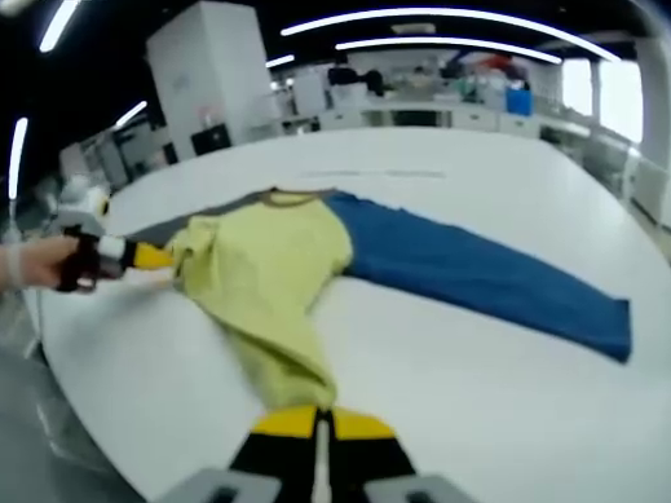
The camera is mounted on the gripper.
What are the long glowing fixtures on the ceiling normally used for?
Lighting the room

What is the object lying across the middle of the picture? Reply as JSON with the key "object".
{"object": "long-sleeved shirt"}

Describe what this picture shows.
A yellow top with a blue sleeve is spread on a white table in a large room, with one yellow-tipped gripper holding its side and another at the bottom of the view.

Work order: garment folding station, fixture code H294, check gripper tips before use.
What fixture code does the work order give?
H294

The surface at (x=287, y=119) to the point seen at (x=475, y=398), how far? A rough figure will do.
107in

